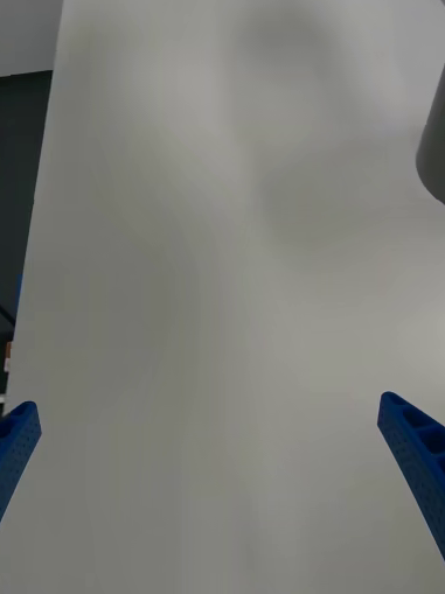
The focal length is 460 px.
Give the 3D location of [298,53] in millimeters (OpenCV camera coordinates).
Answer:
(110, -355, 651)

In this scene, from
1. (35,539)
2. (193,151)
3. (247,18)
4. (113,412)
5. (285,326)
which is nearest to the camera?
(35,539)

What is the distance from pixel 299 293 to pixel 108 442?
22.5cm

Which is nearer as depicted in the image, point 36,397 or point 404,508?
point 404,508

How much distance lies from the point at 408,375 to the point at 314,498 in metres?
0.137

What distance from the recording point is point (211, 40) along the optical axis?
672 mm

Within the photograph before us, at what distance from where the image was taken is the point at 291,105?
59.4 centimetres

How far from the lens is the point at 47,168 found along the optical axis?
541 millimetres

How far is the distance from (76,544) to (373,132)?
1.767 feet

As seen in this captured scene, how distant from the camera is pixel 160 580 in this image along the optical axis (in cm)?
34.0

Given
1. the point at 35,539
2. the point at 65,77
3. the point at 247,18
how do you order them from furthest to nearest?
the point at 247,18
the point at 65,77
the point at 35,539

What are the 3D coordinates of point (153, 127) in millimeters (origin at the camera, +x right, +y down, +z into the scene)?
(-88, -218, 578)

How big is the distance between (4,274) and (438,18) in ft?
4.101

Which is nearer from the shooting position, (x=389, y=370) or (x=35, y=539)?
(x=35, y=539)

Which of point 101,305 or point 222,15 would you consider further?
point 222,15

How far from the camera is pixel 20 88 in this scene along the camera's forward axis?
1.785 meters

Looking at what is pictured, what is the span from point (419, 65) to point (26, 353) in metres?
0.625

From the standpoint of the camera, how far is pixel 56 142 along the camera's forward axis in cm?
56.3

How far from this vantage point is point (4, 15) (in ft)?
5.139

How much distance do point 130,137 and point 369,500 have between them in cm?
47.5

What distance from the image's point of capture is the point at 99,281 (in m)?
0.464

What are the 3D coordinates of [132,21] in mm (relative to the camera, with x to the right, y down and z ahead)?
(-142, -436, 699)

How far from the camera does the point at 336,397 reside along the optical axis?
0.407 m
